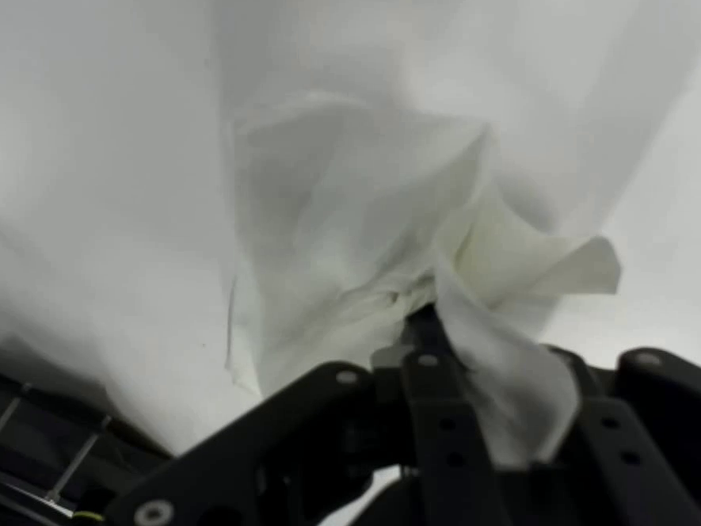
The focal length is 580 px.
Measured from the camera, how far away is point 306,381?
0.119 m

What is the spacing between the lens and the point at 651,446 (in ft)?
0.298

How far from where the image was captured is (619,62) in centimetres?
13.1

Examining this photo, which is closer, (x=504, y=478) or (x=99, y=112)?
(x=504, y=478)

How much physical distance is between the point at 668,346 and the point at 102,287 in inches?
7.28

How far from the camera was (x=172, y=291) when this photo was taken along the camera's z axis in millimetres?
199

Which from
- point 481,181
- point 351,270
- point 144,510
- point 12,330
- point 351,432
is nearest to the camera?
point 144,510

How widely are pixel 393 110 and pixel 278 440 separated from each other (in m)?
0.085

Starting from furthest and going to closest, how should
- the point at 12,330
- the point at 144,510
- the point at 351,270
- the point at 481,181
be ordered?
the point at 12,330, the point at 351,270, the point at 481,181, the point at 144,510

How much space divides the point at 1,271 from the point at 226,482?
0.165 m

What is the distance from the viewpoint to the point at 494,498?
0.260ft

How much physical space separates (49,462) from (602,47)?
22.7 centimetres

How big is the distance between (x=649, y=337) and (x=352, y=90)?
0.369 feet

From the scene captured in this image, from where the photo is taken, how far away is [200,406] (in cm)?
23.4

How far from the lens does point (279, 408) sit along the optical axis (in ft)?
0.359

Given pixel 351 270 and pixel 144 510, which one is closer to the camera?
pixel 144 510

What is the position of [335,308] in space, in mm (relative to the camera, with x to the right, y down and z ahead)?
(-5, 14, 179)

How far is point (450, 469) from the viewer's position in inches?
3.44

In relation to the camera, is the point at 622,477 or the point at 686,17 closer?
the point at 622,477

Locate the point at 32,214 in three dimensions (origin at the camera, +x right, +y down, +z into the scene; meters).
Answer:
(-0.106, -0.016, 0.191)

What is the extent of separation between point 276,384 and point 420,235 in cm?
8.0

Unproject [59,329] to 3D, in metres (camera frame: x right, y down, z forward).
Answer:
(-0.113, 0.026, 0.223)

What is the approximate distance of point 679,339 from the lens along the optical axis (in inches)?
6.76
